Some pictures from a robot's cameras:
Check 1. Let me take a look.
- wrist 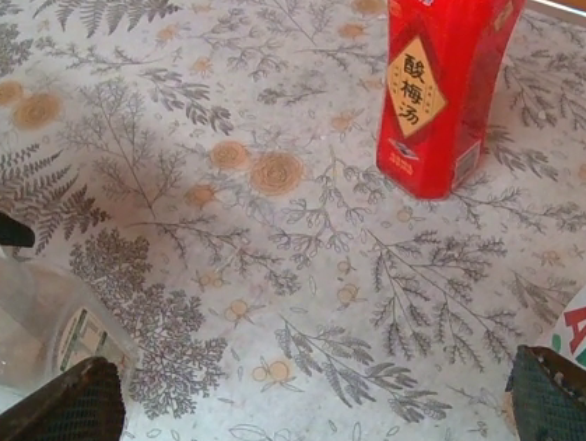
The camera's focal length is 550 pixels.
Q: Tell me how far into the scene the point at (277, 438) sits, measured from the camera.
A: about 29.9 cm
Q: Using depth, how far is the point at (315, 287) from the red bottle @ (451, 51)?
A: about 16.3 cm
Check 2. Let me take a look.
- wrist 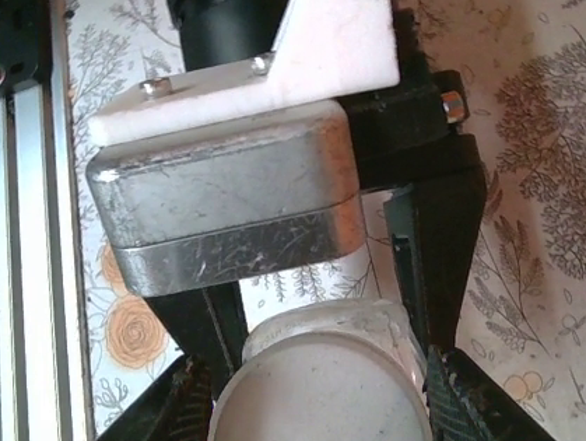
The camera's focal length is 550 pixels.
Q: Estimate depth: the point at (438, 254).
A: about 13.2 cm
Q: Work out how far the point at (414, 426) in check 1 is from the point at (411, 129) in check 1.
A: about 16.6 cm
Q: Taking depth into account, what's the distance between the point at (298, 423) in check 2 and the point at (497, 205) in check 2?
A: about 18.6 cm
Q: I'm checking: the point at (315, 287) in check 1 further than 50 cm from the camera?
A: nope
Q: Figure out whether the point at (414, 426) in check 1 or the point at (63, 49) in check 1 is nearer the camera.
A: the point at (414, 426) in check 1
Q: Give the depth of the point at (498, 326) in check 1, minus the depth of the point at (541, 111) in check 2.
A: 7.1 cm
